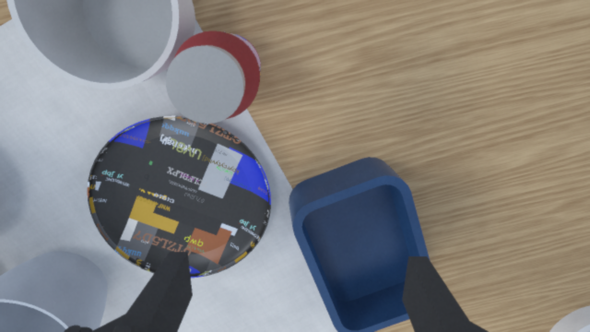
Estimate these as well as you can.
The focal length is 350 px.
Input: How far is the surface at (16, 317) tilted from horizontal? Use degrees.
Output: 77°
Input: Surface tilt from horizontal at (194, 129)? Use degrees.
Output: 24°
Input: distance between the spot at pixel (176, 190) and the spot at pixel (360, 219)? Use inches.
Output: 5.9 inches
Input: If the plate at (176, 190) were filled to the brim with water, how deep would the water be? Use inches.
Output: 0.4 inches
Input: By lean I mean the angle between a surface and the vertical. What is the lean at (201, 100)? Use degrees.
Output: 90°
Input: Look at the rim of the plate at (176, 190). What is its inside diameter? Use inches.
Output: 5.2 inches
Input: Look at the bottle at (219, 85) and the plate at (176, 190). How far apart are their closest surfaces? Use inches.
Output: 0.7 inches
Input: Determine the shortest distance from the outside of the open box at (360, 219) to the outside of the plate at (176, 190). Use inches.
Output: 0.6 inches
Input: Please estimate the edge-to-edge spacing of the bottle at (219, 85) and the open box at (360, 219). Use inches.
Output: 3.2 inches
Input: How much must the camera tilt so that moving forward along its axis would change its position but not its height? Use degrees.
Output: 70°
